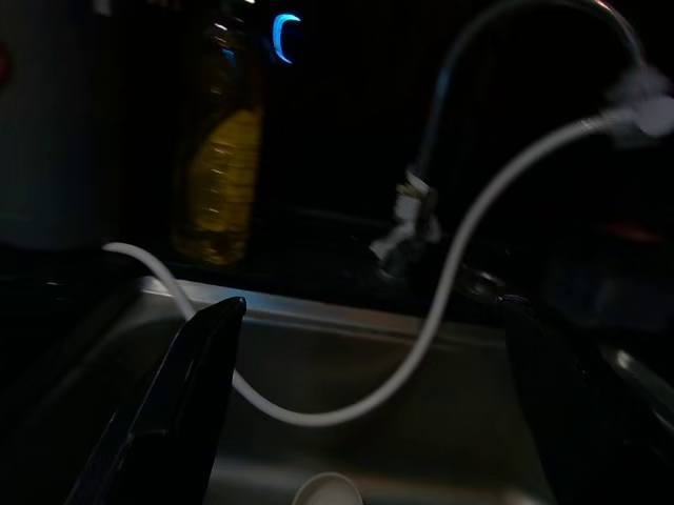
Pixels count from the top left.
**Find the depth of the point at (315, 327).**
422mm.

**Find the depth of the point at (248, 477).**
441mm.

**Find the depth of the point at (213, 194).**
438mm.

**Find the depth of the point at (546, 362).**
84mm.

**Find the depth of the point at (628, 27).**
320mm.

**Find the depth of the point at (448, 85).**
392mm.

